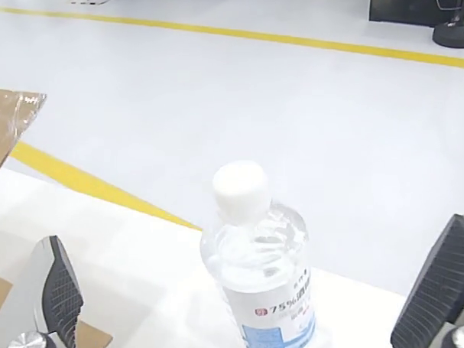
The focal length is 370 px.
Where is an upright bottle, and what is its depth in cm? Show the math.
Pixel: (261, 278)
Endpoints: (216, 282), (306, 237)
Span in pixels = √((306 - 216)² + (282 - 237)²) = 101 px
Real span ≈ 5.9 cm
Distance = focal length · real span / span in pixels = 370 · 5.9 / 101 = 21.6 cm
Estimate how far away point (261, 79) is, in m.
1.99
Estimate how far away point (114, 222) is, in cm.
45.3
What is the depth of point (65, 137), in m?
1.80
